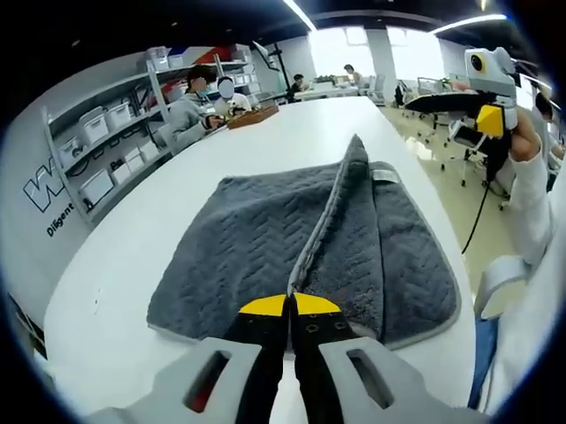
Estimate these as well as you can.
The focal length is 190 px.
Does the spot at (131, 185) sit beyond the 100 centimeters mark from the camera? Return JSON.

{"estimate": true}

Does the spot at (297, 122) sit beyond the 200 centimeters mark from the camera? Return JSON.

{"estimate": false}

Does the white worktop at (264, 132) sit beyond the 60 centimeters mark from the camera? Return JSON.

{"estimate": true}

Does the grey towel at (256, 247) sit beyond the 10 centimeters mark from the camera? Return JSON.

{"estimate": true}

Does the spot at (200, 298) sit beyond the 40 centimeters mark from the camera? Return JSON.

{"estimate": false}

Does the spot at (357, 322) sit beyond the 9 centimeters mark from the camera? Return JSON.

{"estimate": true}

